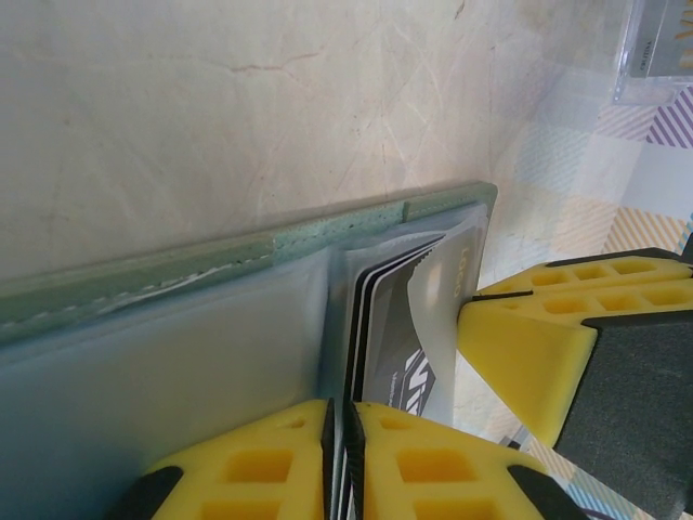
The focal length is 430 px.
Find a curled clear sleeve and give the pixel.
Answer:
[446, 271]

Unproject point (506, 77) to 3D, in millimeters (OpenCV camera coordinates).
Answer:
(50, -56, 127)

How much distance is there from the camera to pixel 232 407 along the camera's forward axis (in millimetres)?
74

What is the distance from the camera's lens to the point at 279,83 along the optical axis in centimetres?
6.4

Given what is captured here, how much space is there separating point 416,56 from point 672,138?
2.074 ft

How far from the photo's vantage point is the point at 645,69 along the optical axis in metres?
0.250

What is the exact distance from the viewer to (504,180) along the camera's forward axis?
6.22 inches

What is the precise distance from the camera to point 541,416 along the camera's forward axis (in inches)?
4.33

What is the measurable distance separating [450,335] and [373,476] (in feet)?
0.238

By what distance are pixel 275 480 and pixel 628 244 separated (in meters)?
0.672

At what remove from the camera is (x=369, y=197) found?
0.093 m

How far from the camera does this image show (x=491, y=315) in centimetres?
11.9

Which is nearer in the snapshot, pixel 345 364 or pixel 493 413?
pixel 345 364

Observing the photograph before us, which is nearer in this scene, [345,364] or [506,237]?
[345,364]

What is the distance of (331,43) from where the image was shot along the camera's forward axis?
0.227ft

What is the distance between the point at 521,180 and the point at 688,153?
0.534 meters

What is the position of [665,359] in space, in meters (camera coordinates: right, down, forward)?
(0.074, 0.022, 0.095)

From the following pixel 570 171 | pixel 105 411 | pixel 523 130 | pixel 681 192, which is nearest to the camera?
pixel 105 411
